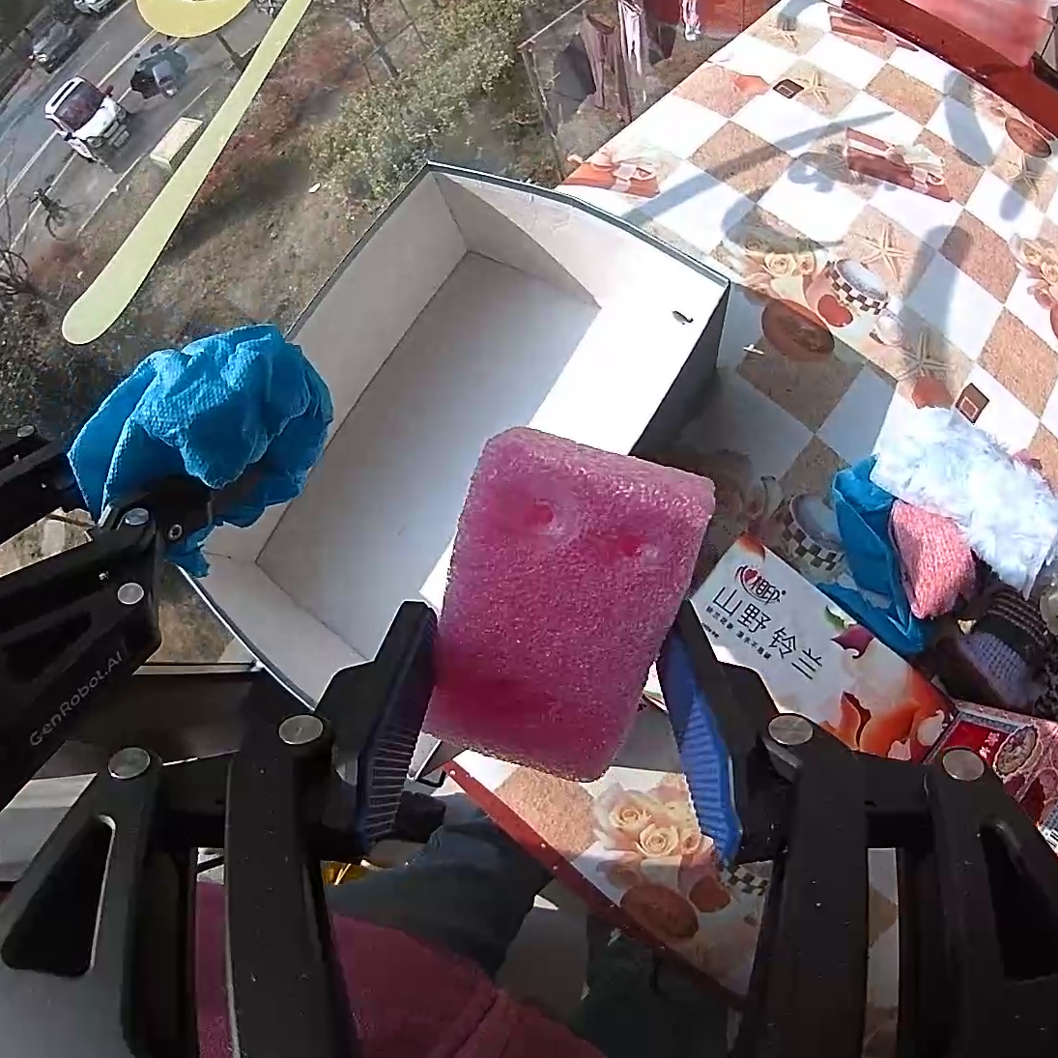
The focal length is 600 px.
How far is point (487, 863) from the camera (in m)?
0.471
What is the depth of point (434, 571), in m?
0.362
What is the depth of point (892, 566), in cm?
28.3
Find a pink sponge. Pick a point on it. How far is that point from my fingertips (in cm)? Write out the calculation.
Where the fingertips would meet: at (551, 627), depth ~ 12.9 cm
Pink sponge: at (575, 545), depth ~ 10.7 cm
Forward = object depth - fingertip depth = 10.7 - 12.9 = -2.2 cm
Right of the fingertips ~ 0.4 cm
Down from the fingertips ~ -2.2 cm
Distance = sqrt(forward**2 + right**2 + down**2) = sqrt((-2.2)**2 + 0.4**2 + (-2.2)**2) = 3.1 cm
